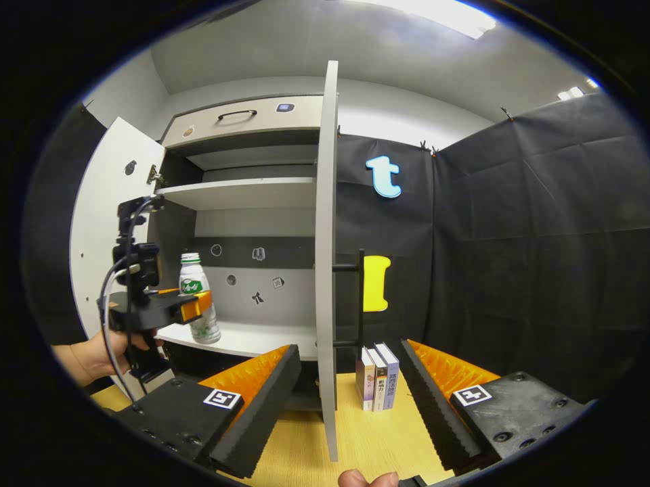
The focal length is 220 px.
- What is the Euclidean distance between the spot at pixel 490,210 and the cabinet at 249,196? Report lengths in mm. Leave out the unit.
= 945
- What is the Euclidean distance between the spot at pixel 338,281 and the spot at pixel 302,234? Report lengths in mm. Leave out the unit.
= 385
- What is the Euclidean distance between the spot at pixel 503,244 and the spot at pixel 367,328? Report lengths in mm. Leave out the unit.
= 789
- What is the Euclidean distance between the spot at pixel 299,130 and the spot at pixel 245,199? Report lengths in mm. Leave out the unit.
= 274
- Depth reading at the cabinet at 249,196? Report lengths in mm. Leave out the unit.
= 588
